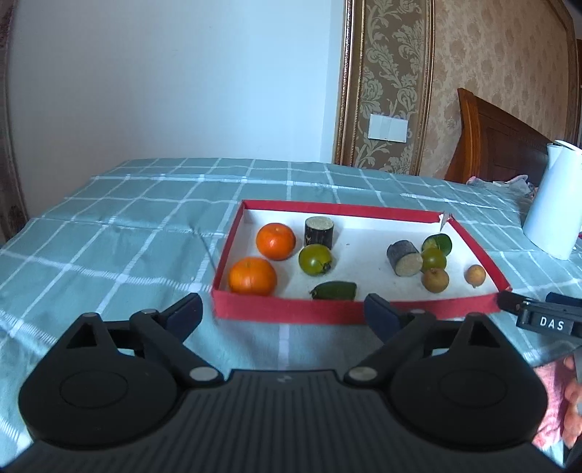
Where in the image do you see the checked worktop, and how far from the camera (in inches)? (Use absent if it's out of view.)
(127, 218), 14.4 in
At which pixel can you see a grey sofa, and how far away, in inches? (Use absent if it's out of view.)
absent
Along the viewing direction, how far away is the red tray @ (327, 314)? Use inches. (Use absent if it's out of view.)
8.4 in
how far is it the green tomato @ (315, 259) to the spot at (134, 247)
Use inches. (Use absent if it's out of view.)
8.7 in
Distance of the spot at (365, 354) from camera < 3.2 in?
no
